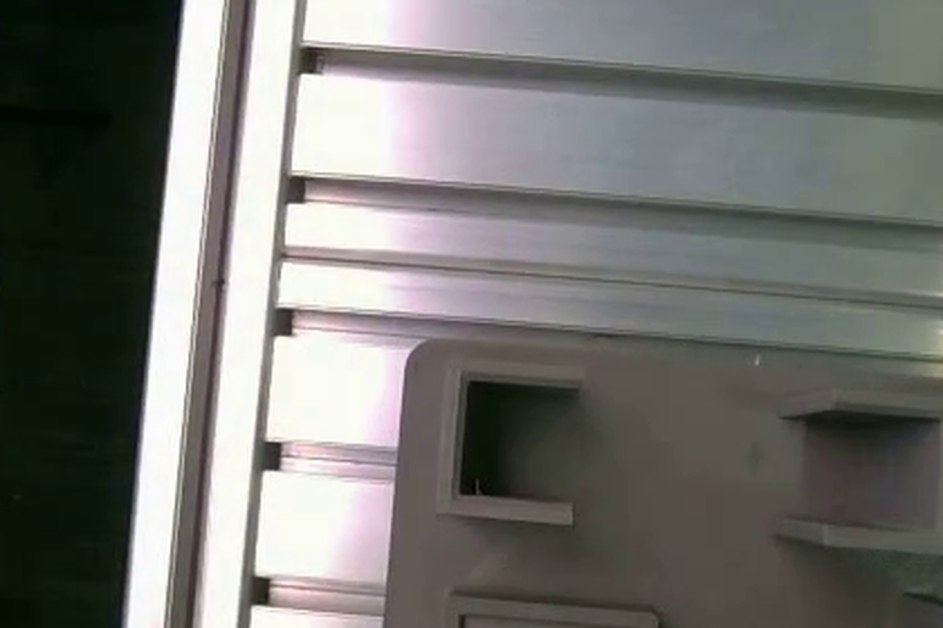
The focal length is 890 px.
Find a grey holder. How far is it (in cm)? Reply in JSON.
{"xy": [883, 451], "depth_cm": 24.3}
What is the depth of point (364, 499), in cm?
26.3
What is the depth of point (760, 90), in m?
0.267
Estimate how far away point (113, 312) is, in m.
1.147
